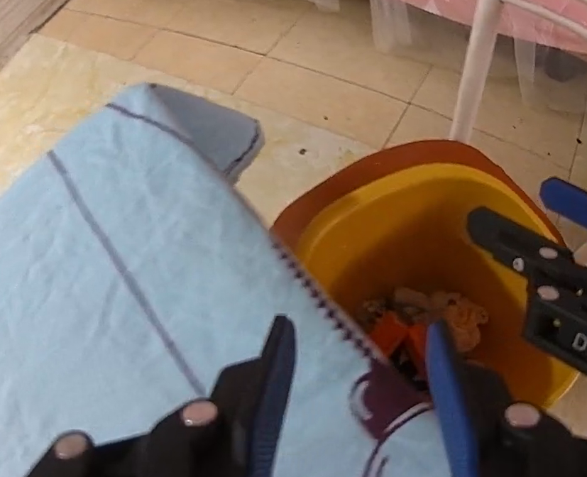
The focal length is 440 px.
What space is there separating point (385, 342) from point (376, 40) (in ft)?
3.405

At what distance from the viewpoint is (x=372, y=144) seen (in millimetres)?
1139

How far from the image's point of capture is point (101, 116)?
0.284m

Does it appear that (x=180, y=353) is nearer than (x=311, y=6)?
Yes

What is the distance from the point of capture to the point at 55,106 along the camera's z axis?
1422 mm

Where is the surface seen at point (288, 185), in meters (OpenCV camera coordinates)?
(-0.014, -0.136, 1.126)

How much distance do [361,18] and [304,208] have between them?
105.5 centimetres

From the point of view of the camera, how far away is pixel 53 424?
0.664 ft

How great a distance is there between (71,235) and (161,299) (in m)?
0.081

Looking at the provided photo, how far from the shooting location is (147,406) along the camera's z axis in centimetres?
20.0

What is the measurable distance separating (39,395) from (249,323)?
0.137 m

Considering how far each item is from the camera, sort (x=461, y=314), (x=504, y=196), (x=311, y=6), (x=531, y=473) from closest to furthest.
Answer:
(x=531, y=473) → (x=504, y=196) → (x=461, y=314) → (x=311, y=6)

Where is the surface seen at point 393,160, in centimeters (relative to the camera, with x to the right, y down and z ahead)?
(14.7, -11.5, 62.9)

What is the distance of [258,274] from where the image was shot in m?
0.220

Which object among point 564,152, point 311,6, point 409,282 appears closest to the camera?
point 409,282

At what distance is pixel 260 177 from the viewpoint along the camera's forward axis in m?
1.149

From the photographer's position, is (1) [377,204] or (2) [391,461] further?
(1) [377,204]

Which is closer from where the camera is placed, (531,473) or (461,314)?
(531,473)

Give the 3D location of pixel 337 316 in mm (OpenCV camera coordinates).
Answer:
(21, 37, 209)

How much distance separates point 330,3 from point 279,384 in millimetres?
1316

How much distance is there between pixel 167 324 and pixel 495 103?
1.210m

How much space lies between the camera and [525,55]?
0.972 meters

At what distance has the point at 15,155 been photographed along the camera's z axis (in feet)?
4.460
